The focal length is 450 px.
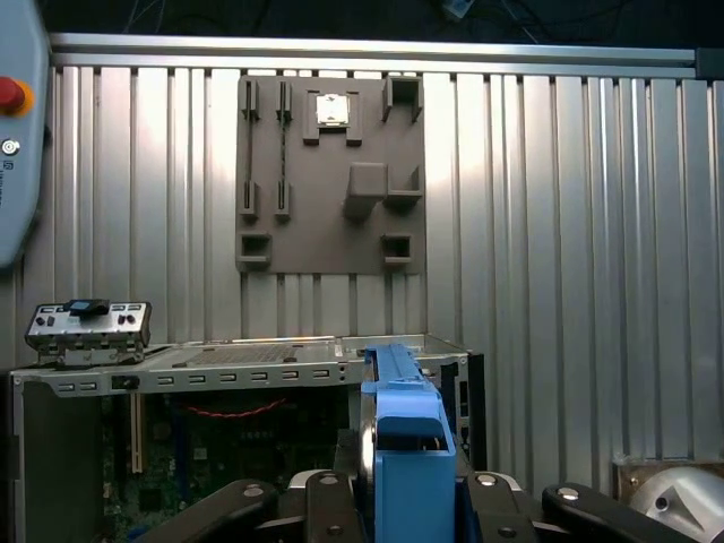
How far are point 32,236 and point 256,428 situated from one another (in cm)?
31.6

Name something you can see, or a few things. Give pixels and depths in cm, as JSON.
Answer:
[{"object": "blue carrier", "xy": [401, 434], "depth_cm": 11.5}]

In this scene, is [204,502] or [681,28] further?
[681,28]

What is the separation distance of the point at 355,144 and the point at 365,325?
0.659ft

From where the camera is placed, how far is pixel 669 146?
531mm

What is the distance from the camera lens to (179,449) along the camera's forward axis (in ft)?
1.511

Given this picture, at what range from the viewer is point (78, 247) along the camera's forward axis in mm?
479

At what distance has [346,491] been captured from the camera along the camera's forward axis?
10.6cm

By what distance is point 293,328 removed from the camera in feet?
1.617

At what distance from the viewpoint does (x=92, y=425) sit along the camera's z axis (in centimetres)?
44.8

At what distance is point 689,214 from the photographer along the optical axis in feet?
1.738

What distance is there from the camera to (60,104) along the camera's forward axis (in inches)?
19.02

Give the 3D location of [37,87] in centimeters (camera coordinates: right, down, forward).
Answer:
(-32.8, -19.2, 44.9)

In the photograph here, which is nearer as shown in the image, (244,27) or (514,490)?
(514,490)

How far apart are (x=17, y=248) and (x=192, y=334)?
191mm

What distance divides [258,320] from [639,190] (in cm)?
47.0

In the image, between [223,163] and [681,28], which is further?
[681,28]

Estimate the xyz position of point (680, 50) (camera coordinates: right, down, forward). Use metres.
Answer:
(0.387, -0.276, 0.538)
